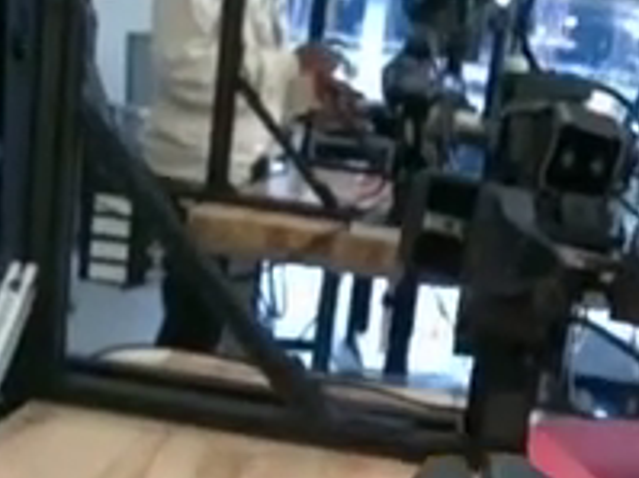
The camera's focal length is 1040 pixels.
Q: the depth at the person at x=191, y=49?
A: The distance from the camera to the person at x=191, y=49 is 222.5 centimeters.
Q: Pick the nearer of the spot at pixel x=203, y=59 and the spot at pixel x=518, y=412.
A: Between the spot at pixel x=203, y=59 and the spot at pixel x=518, y=412, the one that comes first in depth is the spot at pixel x=518, y=412.
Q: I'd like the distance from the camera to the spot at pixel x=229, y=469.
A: The camera is separated from the spot at pixel x=229, y=469 by 71.7 centimeters.
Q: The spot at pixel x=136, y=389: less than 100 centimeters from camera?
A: yes
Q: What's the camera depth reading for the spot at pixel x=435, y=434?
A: The depth of the spot at pixel x=435, y=434 is 76.5 centimeters.
